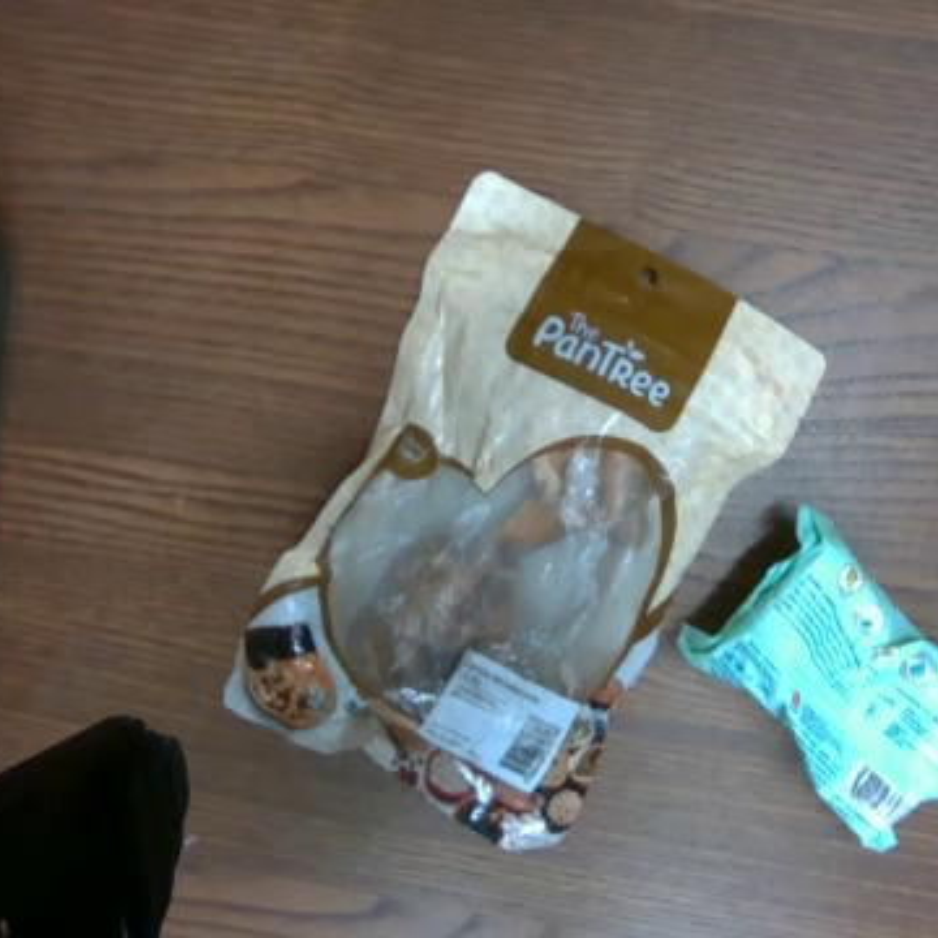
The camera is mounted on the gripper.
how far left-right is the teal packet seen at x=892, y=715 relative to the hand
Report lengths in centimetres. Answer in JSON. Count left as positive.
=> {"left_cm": -12.0}
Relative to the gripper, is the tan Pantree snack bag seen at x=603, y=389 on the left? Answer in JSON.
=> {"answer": false}
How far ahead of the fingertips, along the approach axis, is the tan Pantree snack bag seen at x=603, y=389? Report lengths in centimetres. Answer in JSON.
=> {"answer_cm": 21.6}
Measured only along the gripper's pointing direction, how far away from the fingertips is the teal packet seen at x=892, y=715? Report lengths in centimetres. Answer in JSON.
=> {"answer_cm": 16.9}
